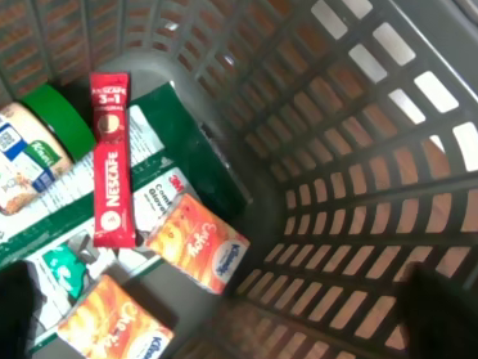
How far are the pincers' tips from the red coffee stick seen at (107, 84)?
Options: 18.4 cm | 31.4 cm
31.4 cm
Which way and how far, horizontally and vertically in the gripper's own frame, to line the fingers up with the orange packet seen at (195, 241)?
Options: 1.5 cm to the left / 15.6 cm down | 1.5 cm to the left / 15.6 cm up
1.5 cm to the left / 15.6 cm down
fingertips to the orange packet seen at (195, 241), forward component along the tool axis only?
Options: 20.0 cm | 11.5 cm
20.0 cm
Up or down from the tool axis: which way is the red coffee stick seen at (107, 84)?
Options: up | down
down
